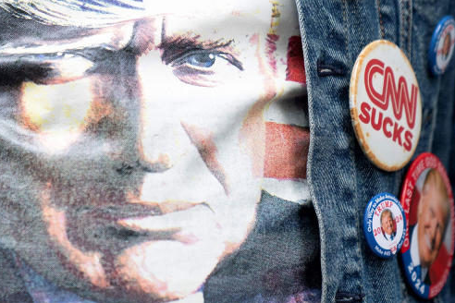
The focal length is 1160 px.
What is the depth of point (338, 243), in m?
0.463
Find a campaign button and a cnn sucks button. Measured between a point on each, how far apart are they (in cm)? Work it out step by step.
Campaign button: at (427, 225), depth ≈ 51.1 cm
Cnn sucks button: at (386, 105), depth ≈ 48.3 cm
Gap in the image plane ≈ 6.0 cm
Depth gap = 51.1 − 48.3 = 2.8 cm
Straight-line distance = √(gap in the image plane² + depth gap²) = √(6.0² + 2.8²) = 6.6 cm
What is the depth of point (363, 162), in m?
0.479
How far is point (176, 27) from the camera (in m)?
0.458
